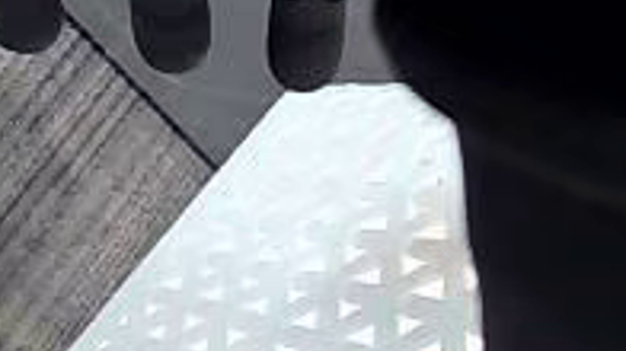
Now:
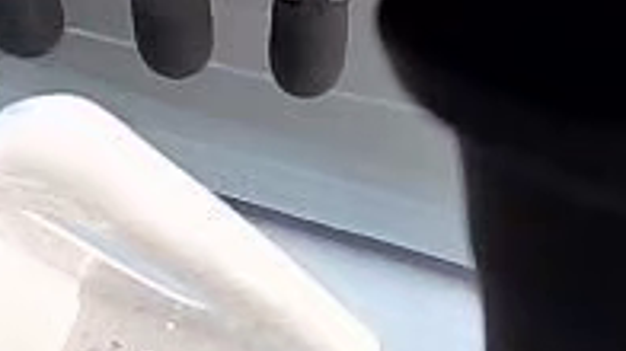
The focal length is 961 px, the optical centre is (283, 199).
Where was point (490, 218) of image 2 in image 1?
on the gripper
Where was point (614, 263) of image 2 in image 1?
on the gripper
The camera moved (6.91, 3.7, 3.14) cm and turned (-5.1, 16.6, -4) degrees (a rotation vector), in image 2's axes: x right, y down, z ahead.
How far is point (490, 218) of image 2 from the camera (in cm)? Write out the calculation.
Same point in image 1: it moves with the camera, so can't triangulate
Depth by eye ~ 6.8 cm
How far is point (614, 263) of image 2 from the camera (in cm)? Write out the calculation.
Same point in image 1: it moves with the camera, so can't triangulate
Depth by eye ~ 6.1 cm
